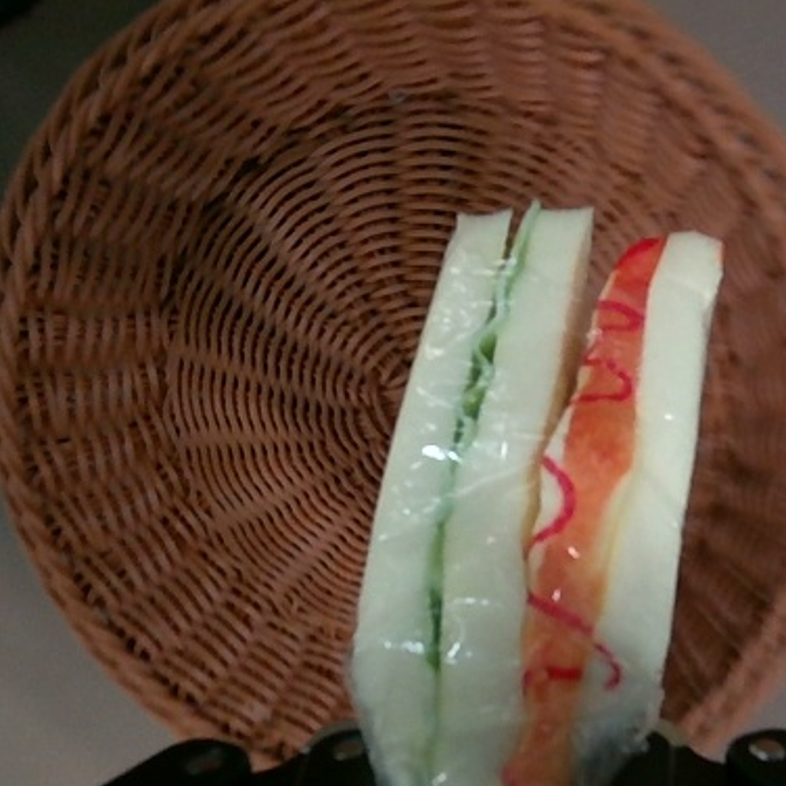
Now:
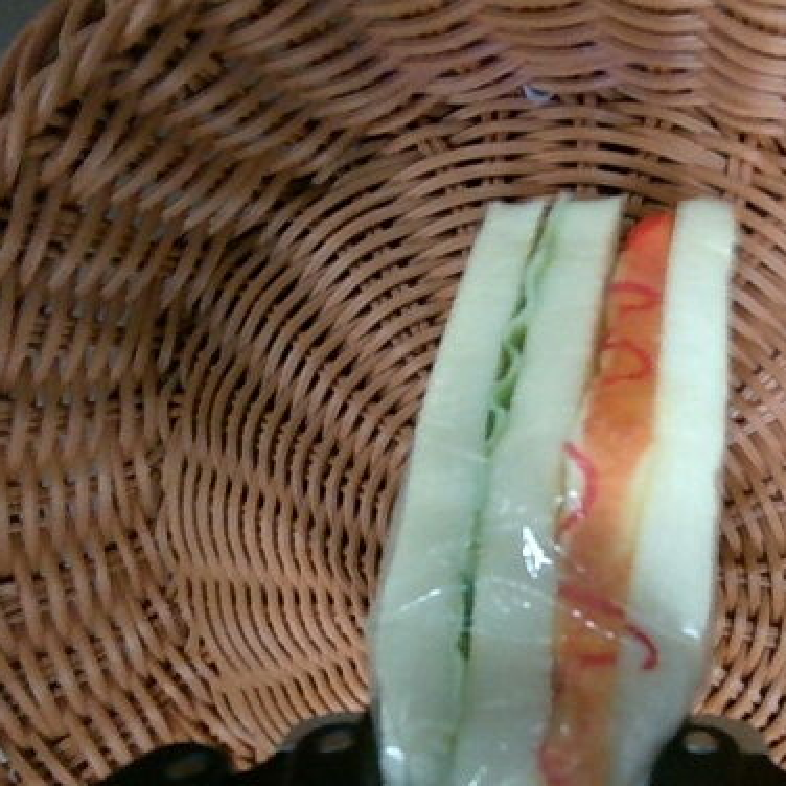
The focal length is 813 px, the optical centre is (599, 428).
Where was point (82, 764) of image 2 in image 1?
[123, 571]
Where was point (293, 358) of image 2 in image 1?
[252, 280]
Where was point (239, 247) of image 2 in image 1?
[212, 208]
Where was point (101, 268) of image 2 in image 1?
[122, 224]
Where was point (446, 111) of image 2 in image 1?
[342, 110]
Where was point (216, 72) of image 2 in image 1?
[193, 91]
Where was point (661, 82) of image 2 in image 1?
[471, 83]
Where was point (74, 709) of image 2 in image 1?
[114, 534]
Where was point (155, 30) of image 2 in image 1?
[157, 67]
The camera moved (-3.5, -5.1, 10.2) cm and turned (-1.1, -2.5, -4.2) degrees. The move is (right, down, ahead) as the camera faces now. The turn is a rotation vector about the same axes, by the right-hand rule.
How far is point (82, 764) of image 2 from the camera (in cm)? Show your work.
Match in image 1: (123, 571)
Lens distortion: small
Without the rotation = (123, 571) rotated by (1.1, 2.5, 4.2) degrees = (162, 519)
Disparity in y = 519 − 764 = -245 px
Pixels from centre = 519 − 428 = 91 px
Depth = (focal length × move down − pixels from centre × move ahead) / disparity = (813 × (-5.1) − 91 × 10.2) / (-245) = (-4146.3 − 928.2) / (-245) = -5074.5 / (-245) = 20.7 cm
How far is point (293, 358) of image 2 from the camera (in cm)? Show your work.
Match in image 1: (252, 280)
Lens distortion: small
Without the rotation = (252, 280) rotated by (1.1, 2.5, 4.2) degrees = (304, 243)
Disparity in y = 243 − 358 = -115 px
Pixels from centre = 243 − 428 = -185 px
Depth = (focal length × move down − pixels from centre × move ahead) / disparity = (813 × (-5.1) − (-185) × 10.2) / (-115) = (-4146.3 − (-1887)) / (-115) = -2259.3 / (-115) = 19.6 cm
